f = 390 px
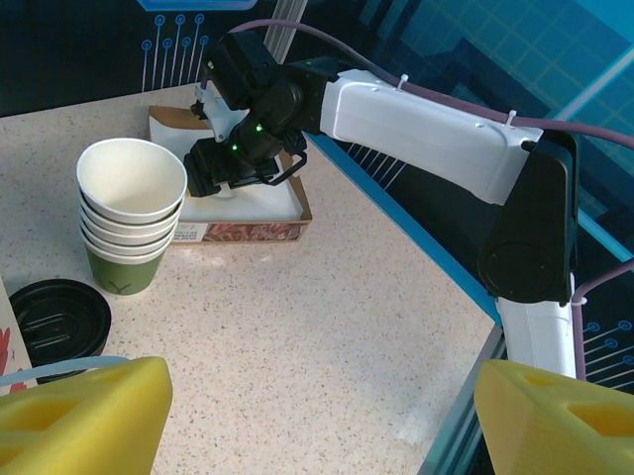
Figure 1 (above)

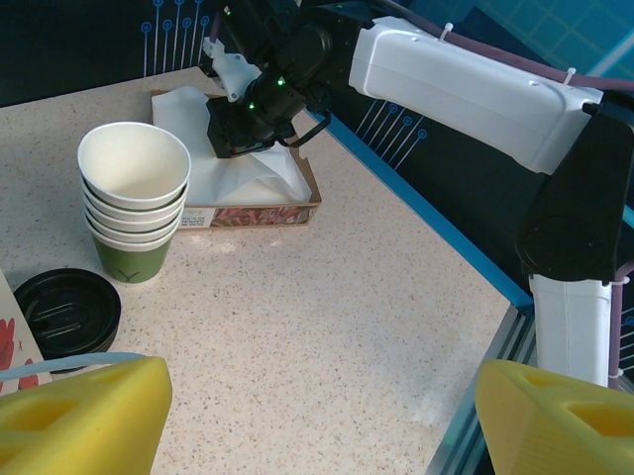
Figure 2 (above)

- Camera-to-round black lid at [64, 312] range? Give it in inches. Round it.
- around 14 inches
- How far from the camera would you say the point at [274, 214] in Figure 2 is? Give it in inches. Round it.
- around 21 inches
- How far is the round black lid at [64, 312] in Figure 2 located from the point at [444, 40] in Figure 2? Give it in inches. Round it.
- around 16 inches
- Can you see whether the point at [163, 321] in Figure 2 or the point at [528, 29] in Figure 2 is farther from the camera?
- the point at [528, 29] in Figure 2
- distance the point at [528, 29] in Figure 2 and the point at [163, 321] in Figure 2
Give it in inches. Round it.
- around 24 inches
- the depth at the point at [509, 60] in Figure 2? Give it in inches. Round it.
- around 11 inches
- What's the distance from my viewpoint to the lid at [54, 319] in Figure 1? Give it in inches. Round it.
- around 14 inches
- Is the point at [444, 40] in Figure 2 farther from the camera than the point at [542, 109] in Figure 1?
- no
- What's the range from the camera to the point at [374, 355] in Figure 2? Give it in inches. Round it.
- around 20 inches
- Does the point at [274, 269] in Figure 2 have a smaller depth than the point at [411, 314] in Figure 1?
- yes
